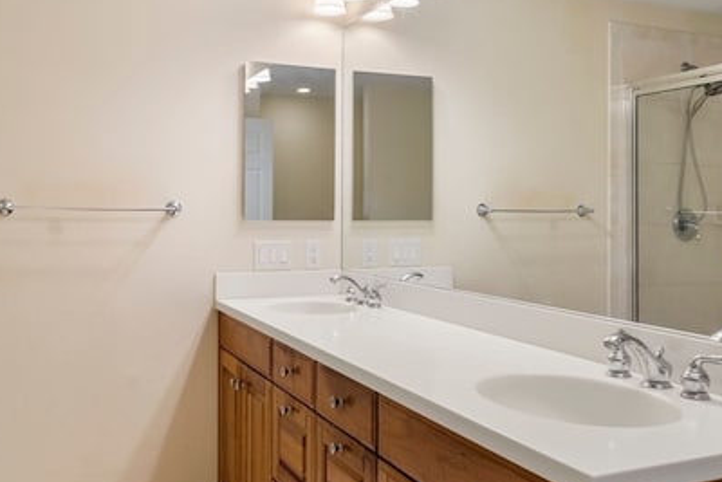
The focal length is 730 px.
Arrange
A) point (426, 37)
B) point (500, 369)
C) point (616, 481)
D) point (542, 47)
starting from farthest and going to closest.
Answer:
point (426, 37) → point (542, 47) → point (500, 369) → point (616, 481)

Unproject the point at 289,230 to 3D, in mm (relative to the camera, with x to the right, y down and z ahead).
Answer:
(-290, -46, 2969)

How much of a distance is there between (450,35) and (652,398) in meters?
1.43

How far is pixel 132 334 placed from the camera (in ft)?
9.00

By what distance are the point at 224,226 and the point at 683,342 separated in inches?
71.4

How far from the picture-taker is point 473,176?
92.5 inches

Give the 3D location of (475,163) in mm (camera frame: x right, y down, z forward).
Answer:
(368, -251, 2333)

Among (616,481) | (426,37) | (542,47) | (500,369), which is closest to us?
(616,481)

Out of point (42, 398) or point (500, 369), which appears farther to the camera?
point (42, 398)

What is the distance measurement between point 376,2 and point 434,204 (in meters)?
0.85

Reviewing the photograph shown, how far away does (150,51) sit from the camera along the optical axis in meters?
2.71

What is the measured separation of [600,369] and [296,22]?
1908mm

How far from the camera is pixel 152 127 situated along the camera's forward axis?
2.73 metres

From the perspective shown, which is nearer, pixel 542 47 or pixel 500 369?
pixel 500 369

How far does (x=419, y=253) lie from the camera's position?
264cm

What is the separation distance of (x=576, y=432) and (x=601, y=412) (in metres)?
0.40

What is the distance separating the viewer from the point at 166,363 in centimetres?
280

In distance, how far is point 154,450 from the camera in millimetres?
2798

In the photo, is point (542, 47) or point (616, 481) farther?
point (542, 47)

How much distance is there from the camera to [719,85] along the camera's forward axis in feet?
4.86

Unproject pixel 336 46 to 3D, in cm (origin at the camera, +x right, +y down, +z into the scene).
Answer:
(-10, -82, 301)

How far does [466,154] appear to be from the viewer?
2376 mm

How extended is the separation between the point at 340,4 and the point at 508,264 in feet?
4.33
